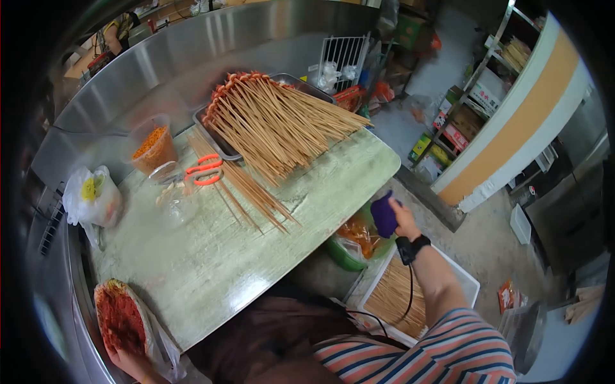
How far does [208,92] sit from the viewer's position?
539 mm

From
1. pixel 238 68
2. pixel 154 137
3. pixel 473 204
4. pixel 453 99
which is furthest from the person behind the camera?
pixel 453 99

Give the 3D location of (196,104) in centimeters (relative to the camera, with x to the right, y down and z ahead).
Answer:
(-41.9, -34.2, 53.0)

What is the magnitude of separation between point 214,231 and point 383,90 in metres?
1.885

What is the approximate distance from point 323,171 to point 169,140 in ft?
1.378

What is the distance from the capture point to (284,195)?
442mm

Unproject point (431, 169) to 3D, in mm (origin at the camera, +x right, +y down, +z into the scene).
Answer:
(986, -287, 1475)

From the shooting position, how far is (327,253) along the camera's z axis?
2.872 ft

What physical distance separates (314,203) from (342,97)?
731 mm

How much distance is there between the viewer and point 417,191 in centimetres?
119.5

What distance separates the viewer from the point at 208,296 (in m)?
0.323

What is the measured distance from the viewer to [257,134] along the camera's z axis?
0.423 m

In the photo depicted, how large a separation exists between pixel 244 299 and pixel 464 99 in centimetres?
144.0

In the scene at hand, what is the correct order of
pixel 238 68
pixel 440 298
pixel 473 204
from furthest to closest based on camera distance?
1. pixel 473 204
2. pixel 238 68
3. pixel 440 298

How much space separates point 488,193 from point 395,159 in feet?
2.916

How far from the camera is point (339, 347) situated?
204mm

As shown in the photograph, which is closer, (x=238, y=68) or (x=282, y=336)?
(x=282, y=336)

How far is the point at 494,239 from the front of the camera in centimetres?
111.2

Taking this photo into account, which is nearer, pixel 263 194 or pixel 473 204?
pixel 263 194

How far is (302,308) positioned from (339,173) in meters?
0.335

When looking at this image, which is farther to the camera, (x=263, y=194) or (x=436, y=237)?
(x=436, y=237)

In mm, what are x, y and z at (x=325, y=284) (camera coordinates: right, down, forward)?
(43, 391, 886)

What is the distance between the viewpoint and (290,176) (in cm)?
46.7
